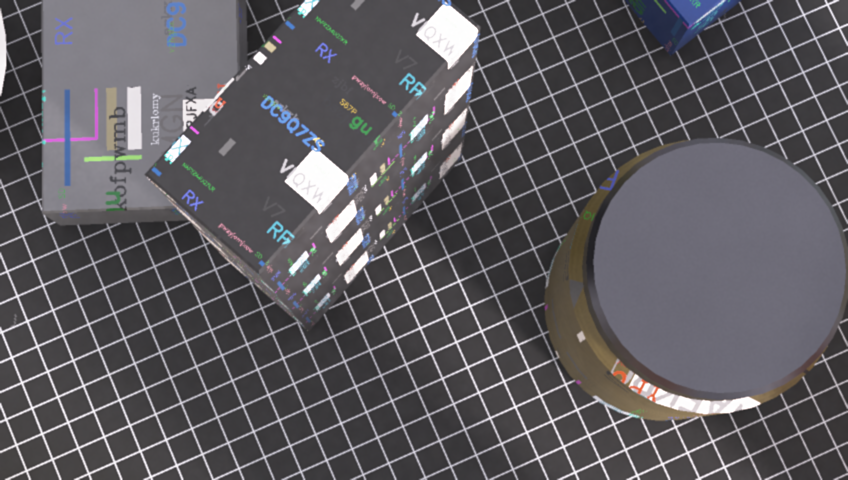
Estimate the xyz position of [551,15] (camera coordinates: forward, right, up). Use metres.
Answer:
(0.570, 0.050, 0.088)

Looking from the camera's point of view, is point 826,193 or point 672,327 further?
point 826,193

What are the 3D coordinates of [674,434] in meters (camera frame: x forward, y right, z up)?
(0.546, 0.094, -0.073)

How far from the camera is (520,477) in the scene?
544 millimetres

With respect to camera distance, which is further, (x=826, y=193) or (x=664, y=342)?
(x=826, y=193)

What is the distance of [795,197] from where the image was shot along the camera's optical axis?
44.3cm

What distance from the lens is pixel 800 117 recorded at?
565 mm

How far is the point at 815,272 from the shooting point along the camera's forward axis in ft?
1.441

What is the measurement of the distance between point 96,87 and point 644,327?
226 mm

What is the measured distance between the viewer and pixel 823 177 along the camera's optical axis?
56.1cm

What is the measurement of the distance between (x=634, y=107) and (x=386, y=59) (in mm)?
200

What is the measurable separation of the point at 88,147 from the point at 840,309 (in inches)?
10.65

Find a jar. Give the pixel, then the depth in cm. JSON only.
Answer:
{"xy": [698, 281], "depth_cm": 43.9}

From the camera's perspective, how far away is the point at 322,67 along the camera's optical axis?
0.387 m

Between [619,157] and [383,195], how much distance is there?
0.135 m

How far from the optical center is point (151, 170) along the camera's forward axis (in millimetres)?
383

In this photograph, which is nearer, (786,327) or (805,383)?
(786,327)

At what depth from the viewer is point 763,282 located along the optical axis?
439 mm
